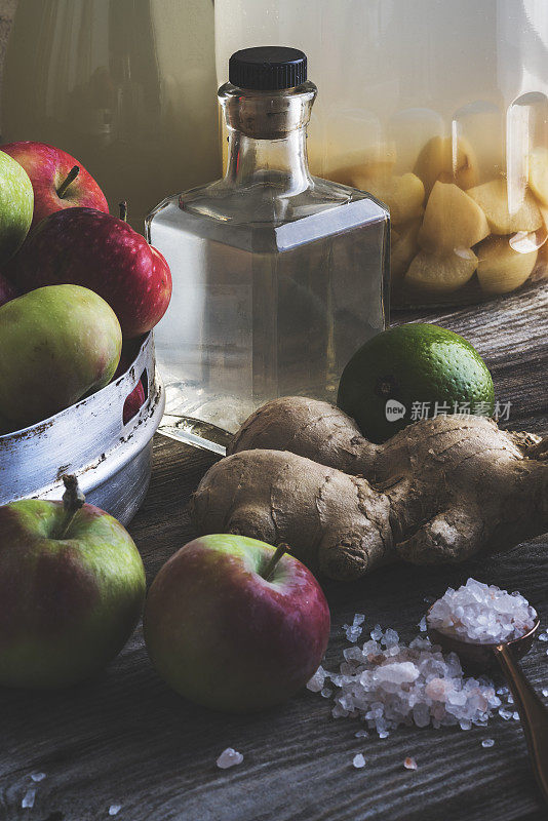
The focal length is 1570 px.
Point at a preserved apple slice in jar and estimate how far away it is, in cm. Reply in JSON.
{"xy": [452, 221], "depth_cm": 81.1}
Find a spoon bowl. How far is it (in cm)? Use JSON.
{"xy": [481, 650], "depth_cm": 55.9}
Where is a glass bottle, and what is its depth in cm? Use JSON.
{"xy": [263, 262], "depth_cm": 69.4}
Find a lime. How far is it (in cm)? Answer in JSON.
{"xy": [413, 379], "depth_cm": 65.6}
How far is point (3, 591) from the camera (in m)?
0.53
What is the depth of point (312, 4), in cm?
78.6
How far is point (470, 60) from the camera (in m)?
0.80
